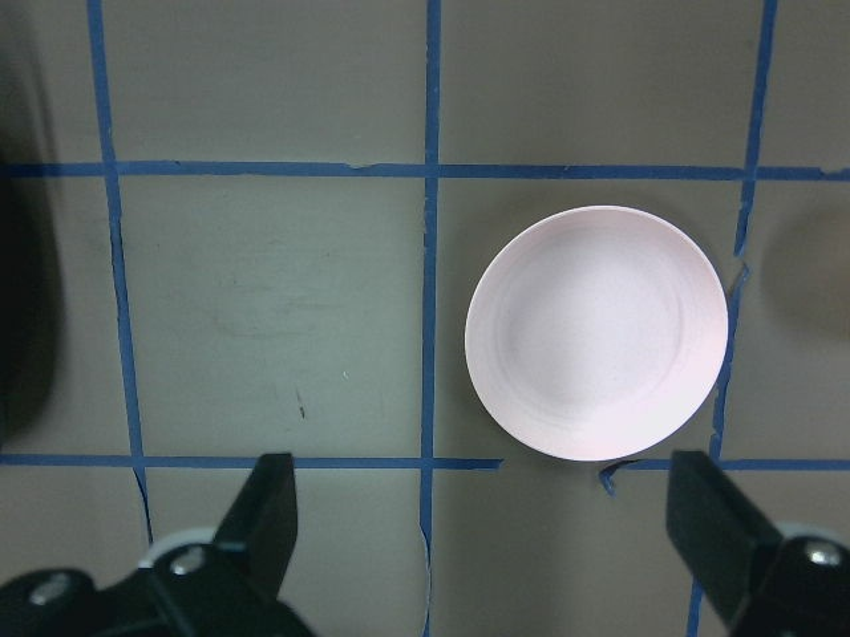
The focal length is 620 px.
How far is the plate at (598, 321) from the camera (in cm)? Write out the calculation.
Real size ~ 19.7 cm
Edges: (465, 333), (727, 333)
Apparent size = 727 - 465 = 262 px
Depth = focal length * real size / apparent size = 620 * 19.7 / 262 = 46.6 cm
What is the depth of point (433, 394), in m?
0.50
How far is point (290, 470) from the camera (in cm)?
13.9
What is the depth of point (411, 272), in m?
0.48
